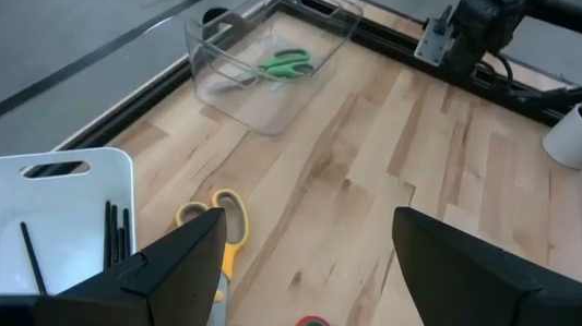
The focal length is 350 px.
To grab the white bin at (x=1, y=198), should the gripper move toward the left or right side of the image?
left
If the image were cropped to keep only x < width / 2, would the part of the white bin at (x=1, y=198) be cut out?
no
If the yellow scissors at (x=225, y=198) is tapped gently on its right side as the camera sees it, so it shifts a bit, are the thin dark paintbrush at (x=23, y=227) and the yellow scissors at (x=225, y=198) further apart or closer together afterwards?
closer together
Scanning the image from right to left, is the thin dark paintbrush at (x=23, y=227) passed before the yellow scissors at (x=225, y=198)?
no
